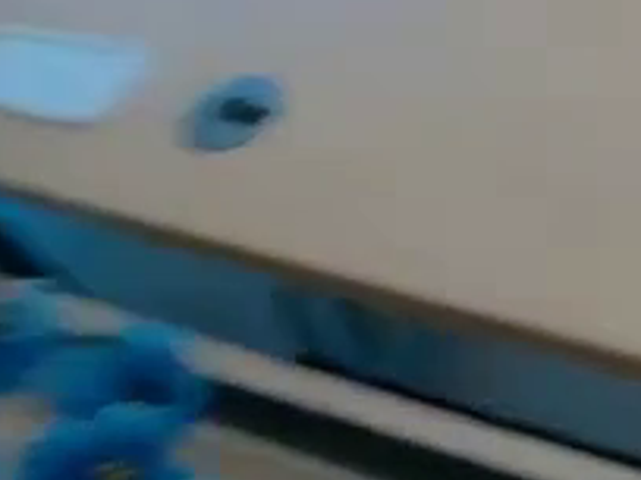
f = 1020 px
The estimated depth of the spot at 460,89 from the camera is 677 mm.
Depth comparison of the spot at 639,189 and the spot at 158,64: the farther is the spot at 158,64.
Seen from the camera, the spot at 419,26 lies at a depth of 741 mm.
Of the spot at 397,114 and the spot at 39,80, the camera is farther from the spot at 39,80.
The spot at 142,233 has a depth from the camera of 712 mm.
